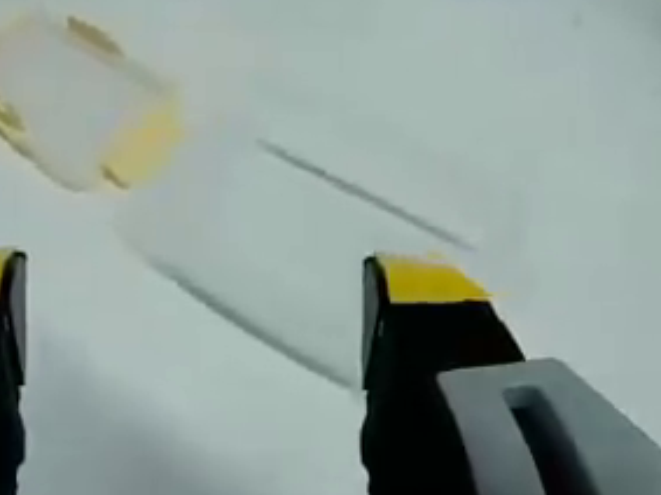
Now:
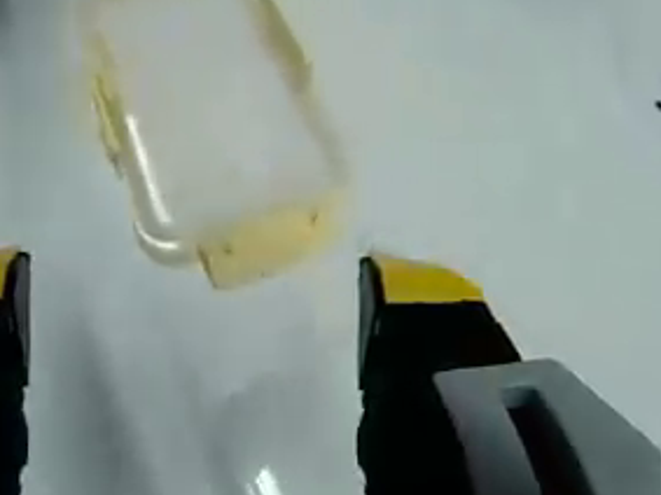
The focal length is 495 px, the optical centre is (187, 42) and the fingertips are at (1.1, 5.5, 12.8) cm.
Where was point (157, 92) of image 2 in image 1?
[29, 105]
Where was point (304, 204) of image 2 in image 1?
[149, 121]
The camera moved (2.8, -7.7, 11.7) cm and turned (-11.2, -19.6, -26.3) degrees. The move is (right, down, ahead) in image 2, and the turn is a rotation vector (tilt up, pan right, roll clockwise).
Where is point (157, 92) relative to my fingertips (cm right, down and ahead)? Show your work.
Match in image 1: (29, 105)
Lens distortion: small
Without the rotation = (29, 105) rotated by (11.2, 19.6, 26.3) degrees = (209, -26)
Disparity in y = -26 - 92 = -118 px
Pixels from centre = -26 - 42 = -68 px
Depth = (focal length × move down - pixels from centre × move ahead) / disparity = (495 × (-7.7) - (-68) × 11.7) / (-118) = (-3811.5 - (-795.6)) / (-118) = -3015.9 / (-118) = 25.6 cm
Right of the camera = (x - centre x) × depth / focal length = (157 - 187) × 25.6 / 495 = -1.6 cm
Down from the camera = (y - centre y) × depth / focal length = (92 - 42) × 25.6 / 495 = 2.6 cm
Offset = (right, down, depth) - fingertips = (-1.6, 2.6, 25.6) - (1.1, 5.5, 12.8) = (-2.7, -2.9, 12.8) cm
Between the fingers? no
